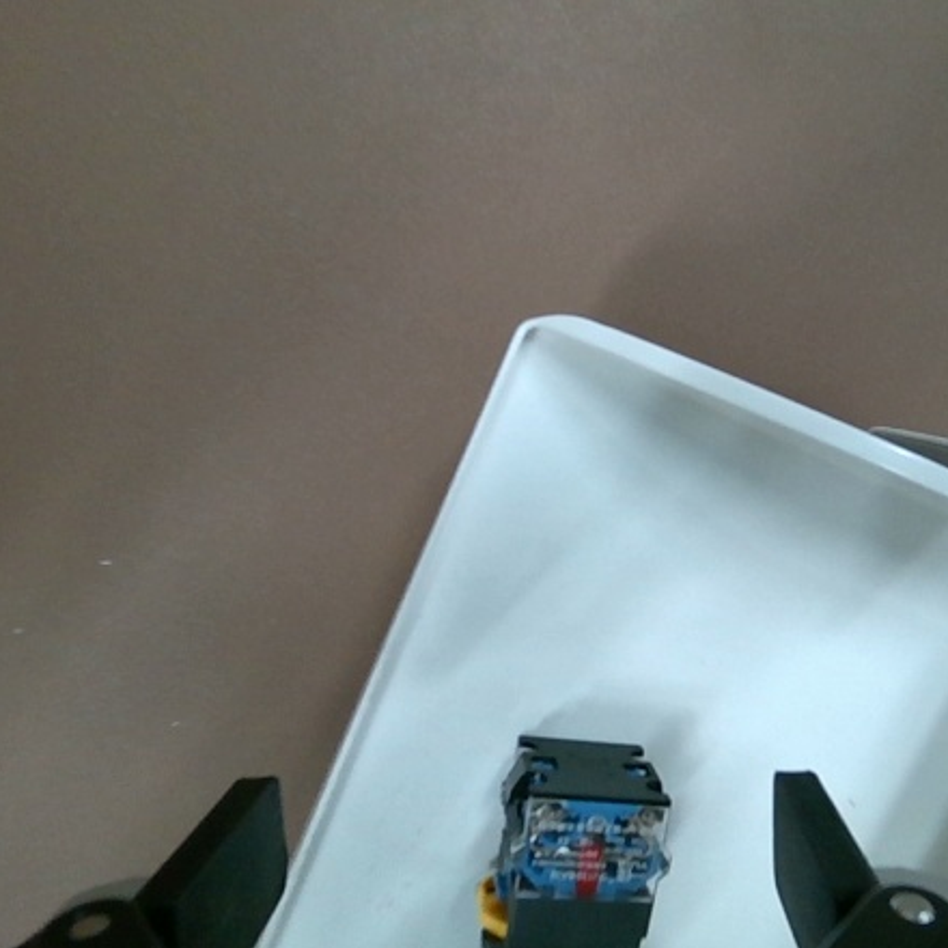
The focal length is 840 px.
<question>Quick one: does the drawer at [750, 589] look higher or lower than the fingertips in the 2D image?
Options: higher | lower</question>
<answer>higher</answer>
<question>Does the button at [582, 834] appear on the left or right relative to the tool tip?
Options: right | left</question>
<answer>right</answer>
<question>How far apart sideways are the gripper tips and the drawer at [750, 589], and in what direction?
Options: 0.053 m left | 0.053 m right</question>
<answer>0.053 m right</answer>
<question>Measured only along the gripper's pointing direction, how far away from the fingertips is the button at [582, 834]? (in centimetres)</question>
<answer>1.7 cm.</answer>
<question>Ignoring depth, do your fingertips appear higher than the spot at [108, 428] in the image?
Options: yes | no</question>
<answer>no</answer>
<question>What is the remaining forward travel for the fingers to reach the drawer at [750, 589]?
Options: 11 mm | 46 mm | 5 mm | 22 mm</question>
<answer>46 mm</answer>
